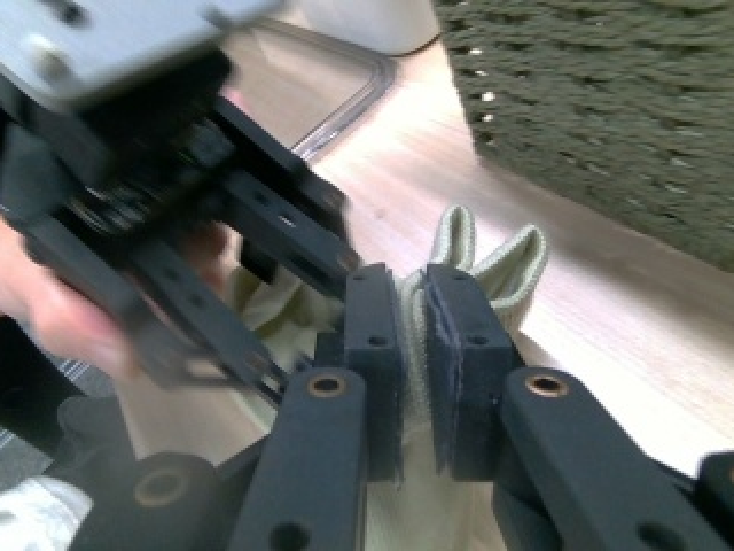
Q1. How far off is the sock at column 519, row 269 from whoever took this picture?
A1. roughly 136 mm

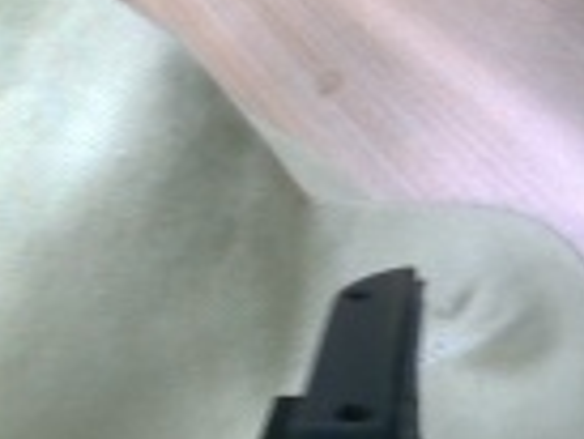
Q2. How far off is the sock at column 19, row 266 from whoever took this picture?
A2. roughly 135 mm

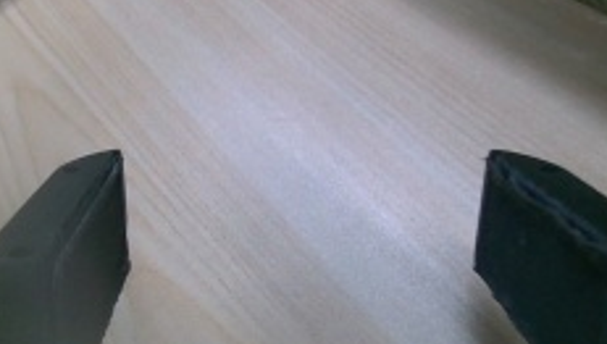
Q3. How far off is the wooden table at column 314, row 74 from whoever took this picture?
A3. roughly 157 mm

